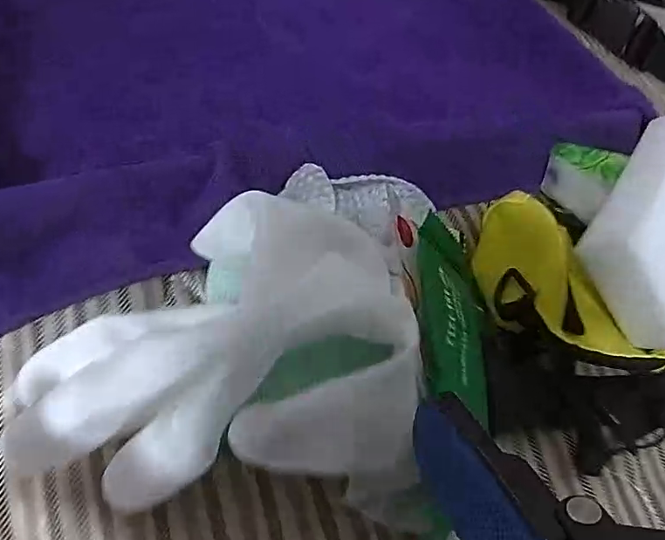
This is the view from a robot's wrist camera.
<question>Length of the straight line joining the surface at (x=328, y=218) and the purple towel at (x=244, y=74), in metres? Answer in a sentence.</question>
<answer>They're about 0.135 m apart.</answer>
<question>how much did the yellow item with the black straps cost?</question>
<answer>Can't tell from the photo.</answer>
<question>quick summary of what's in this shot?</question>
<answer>A white glove, a green packet, a yellow item with black straps and a few other things lie on a striped fabric surface in front of a purple cloth.</answer>
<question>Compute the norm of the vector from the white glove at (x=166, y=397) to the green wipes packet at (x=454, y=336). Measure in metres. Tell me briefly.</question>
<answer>Close to 0.085 m.</answer>
